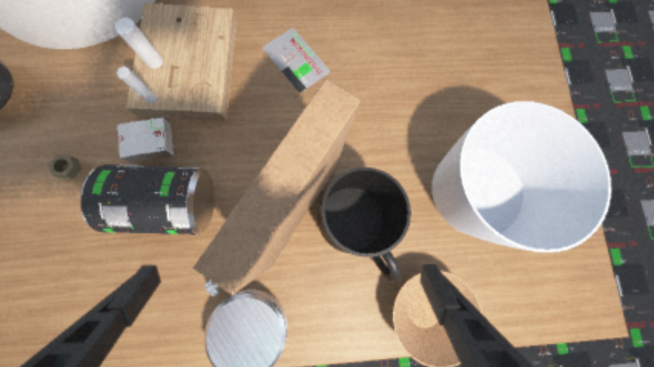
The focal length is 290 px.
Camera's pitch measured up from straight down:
12 deg
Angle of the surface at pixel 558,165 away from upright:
9 deg
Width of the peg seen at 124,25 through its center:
2.0 cm
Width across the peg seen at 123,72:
1.3 cm
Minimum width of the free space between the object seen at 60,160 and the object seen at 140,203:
5.8 cm
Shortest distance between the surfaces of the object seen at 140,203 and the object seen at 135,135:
1.7 cm
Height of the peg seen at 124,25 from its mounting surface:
6.1 cm
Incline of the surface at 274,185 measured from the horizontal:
0 deg
